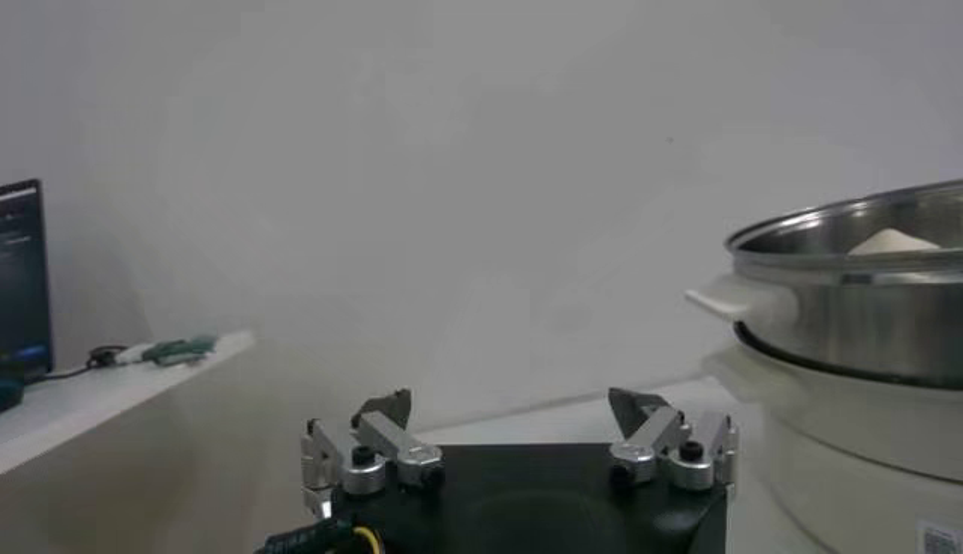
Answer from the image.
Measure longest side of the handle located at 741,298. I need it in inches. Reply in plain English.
I'd say 3.0 inches.
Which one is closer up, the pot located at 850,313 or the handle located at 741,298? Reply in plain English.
The pot is closer.
